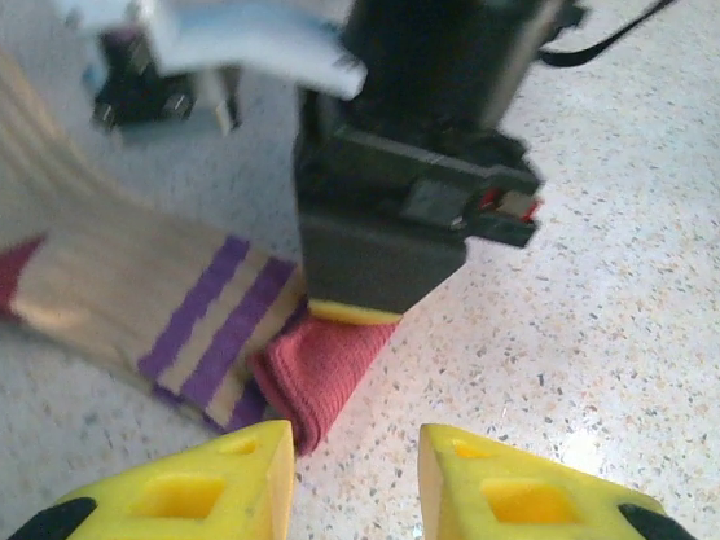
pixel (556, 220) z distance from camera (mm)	279
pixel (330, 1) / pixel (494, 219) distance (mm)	284
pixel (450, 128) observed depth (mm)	140
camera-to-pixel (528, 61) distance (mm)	138
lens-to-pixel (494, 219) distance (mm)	140
